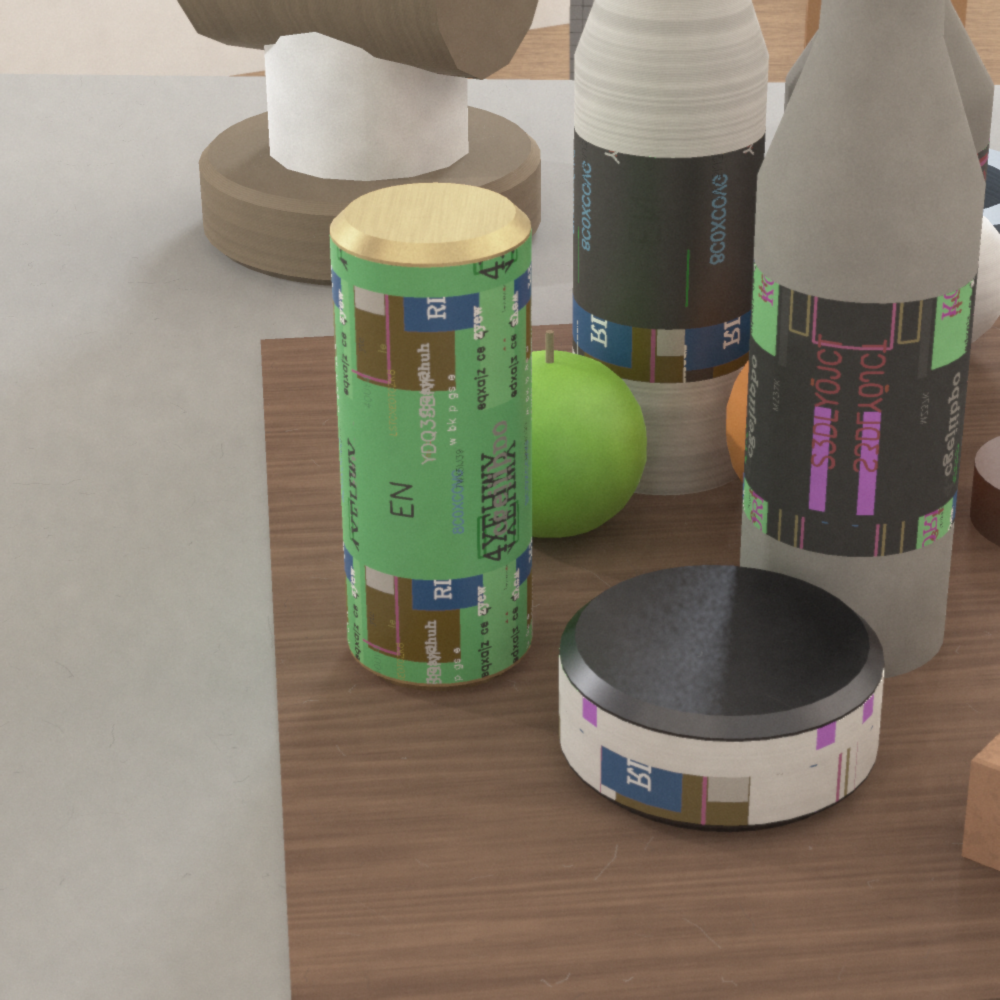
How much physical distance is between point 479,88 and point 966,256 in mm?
570

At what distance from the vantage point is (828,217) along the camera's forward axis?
23.52 inches

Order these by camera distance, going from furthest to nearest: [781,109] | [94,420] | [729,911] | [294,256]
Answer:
1. [781,109]
2. [294,256]
3. [94,420]
4. [729,911]

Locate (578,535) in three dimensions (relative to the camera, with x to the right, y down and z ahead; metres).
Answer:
(0.025, 0.011, 0.735)

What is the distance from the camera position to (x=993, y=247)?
0.83 meters

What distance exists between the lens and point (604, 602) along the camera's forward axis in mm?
628

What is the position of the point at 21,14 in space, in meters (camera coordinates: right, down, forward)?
(-0.788, -0.800, 3.846)

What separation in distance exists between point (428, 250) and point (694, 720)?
0.14 meters

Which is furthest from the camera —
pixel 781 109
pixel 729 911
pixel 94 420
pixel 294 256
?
pixel 781 109

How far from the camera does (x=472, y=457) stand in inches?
24.36

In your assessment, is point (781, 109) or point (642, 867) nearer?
point (642, 867)

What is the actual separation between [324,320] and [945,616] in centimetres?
30.9

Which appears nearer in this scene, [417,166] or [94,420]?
[94,420]

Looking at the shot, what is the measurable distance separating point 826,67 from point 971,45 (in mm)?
165

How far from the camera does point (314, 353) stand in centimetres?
86.3

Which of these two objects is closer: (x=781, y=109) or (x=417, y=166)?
(x=417, y=166)

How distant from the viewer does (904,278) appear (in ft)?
1.97

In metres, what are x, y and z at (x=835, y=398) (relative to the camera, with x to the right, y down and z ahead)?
(0.089, -0.027, 0.619)

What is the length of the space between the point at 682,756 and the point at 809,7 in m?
3.59

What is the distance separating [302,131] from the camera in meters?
0.93

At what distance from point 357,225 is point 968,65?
236 millimetres

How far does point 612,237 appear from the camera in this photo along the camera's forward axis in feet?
2.38

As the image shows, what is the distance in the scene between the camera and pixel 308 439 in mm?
798
